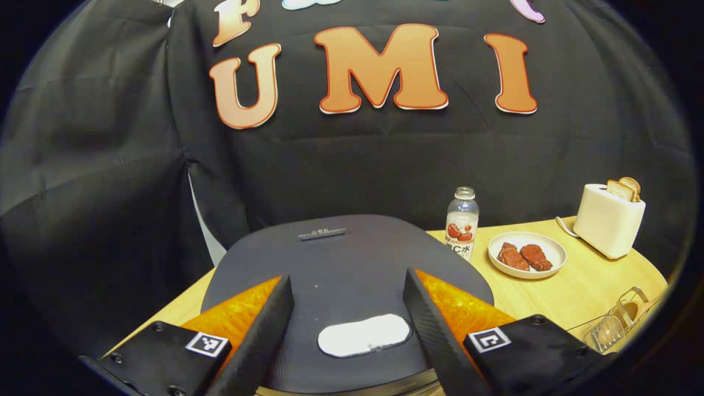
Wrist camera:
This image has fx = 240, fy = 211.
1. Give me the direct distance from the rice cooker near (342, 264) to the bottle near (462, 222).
That's roughly 0.300 m.
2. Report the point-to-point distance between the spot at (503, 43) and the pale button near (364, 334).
I get 0.839 m.
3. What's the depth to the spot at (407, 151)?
Looks like 0.630 m.
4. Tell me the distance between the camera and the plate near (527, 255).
I'd say 0.399 m.
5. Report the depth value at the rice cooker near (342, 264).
Looks like 0.197 m.
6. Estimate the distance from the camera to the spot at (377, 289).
Depth: 0.161 m.
